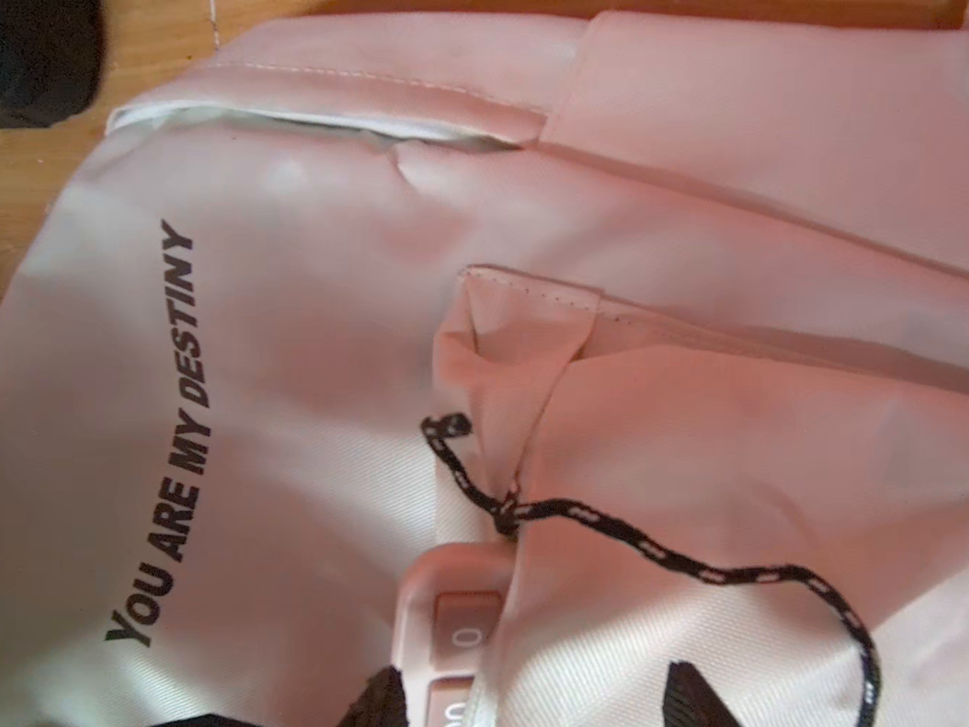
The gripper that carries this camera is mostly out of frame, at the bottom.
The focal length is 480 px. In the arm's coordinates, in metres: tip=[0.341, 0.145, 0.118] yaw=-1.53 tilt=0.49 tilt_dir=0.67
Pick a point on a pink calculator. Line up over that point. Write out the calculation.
Pink calculator: at (441, 618)
Spot straight below the gripper: (555, 641)
Error right in the image ≈ -0.024 m
Error up in the image ≈ 0.007 m
Image right, in the arm's axes = (cos(yaw), sin(yaw)) = (cos(-1.53), sin(-1.53)) = (0.041, -0.999)
Image up, in the arm's axes = (-sin(yaw), cos(yaw)) = (0.999, 0.041)
Move = error right · image right + error up · image up = -0.024 · (0.041, -0.999) + 0.007 · (0.999, 0.041) = (0.006, 0.024) m
Target = tip + move = (0.341, 0.145) + (0.006, 0.024) = (0.347, 0.169) m
Length of the move = √(0.006² + 0.024²) = 0.025 m
Lined up already (within 0.02 m)? 0.025 ≥ 0.02, so no
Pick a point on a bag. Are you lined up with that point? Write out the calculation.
Bag: at (808, 293)
Spot straight below the gripper: (555, 641)
Error right in the image ≈ 0.061 m
Error up in the image ≈ 0.080 m
Image right, in the arm's axes = (cos(yaw), sin(yaw)) = (cos(-1.53), sin(-1.53)) = (0.041, -0.999)
Image up, in the arm's axes = (-sin(yaw), cos(yaw)) = (0.999, 0.041)
Move = error right · image right + error up · image up = 0.061 · (0.041, -0.999) + 0.080 · (0.999, 0.041) = (0.082, -0.058) m
Target = tip + move = (0.341, 0.145) + (0.082, -0.058) = (0.423, 0.087) m
Length of the move = √(0.082² + (-0.058)²) = 0.100 m
Lined up (within 0.02 m)? 0.100 ≥ 0.02, so no
